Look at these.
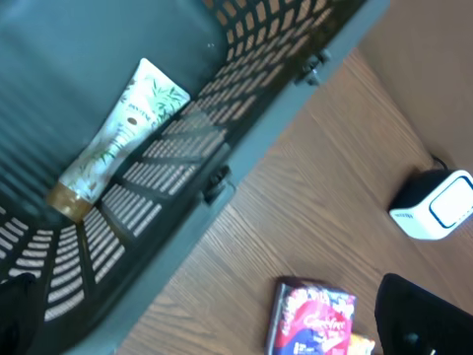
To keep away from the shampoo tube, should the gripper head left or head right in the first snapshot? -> right
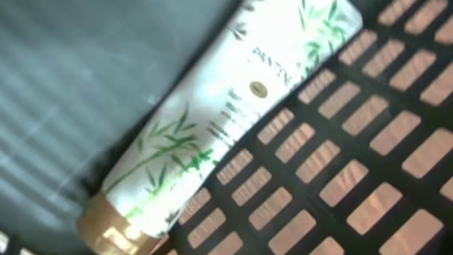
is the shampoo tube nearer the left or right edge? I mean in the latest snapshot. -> right
